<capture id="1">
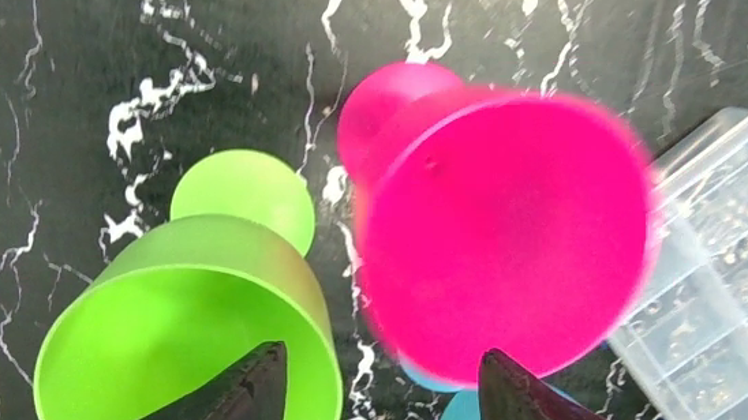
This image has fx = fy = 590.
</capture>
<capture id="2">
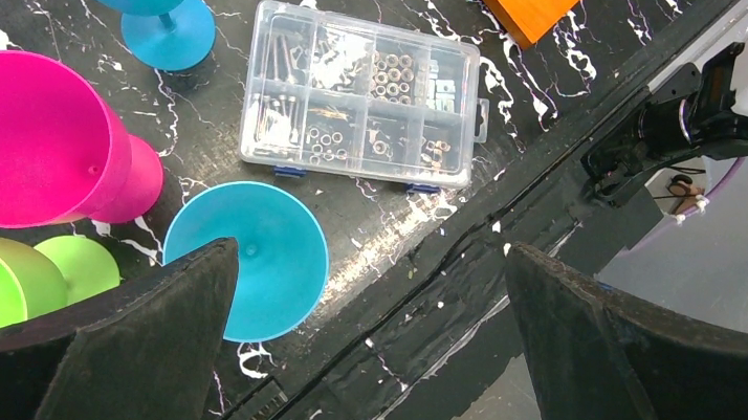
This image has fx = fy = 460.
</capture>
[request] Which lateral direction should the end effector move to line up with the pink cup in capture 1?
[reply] right
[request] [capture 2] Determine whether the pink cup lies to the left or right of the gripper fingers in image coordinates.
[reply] left
